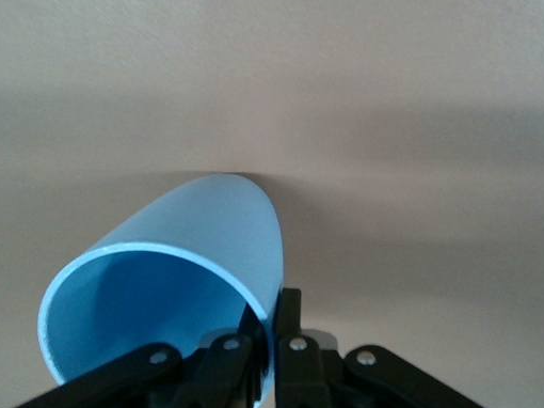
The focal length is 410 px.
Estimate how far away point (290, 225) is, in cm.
23.2
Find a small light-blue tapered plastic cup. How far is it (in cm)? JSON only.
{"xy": [172, 279], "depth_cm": 20.5}
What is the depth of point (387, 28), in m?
0.202
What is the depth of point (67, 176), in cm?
23.0
